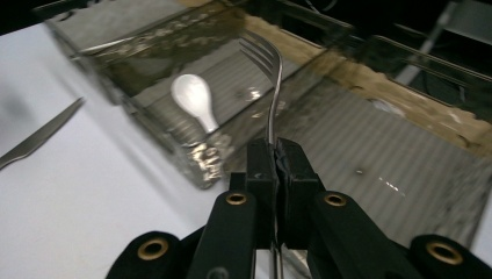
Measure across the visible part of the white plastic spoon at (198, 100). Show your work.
True span ≈ 4.0 cm
Edges: (187, 112), (209, 90)
Span in pixels = √((209 - 187)² + (112 - 90)²) = 31 px
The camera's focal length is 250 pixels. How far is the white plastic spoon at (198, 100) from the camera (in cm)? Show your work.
Depth = focal length × true span / span in pixels = 250 × 4.0 / 31 = 32.3 cm
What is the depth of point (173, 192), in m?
0.256
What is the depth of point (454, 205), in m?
0.211
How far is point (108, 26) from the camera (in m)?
0.413
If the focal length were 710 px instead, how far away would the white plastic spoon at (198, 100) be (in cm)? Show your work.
Depth = focal length × true span / span in pixels = 710 × 4.0 / 31 = 91.6 cm
